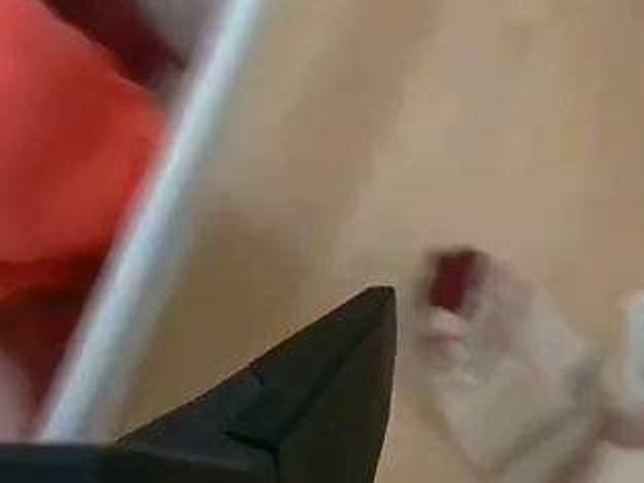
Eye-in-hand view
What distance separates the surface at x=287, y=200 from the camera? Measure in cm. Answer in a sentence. In camera coordinates, the surface at x=287, y=200 has a depth of 29.2 centimeters.
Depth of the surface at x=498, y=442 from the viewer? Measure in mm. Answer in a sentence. From the viewpoint of this photo, the surface at x=498, y=442 is 245 millimeters away.
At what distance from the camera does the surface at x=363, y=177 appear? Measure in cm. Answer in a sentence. The surface at x=363, y=177 appears at a camera distance of 29.2 centimeters.
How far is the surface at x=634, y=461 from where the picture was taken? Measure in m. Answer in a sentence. The camera is separated from the surface at x=634, y=461 by 0.235 meters.
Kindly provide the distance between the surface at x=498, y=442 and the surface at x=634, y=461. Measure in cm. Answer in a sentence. The straight-line distance between the surface at x=498, y=442 and the surface at x=634, y=461 is 5.1 centimeters.
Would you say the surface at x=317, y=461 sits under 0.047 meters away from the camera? no
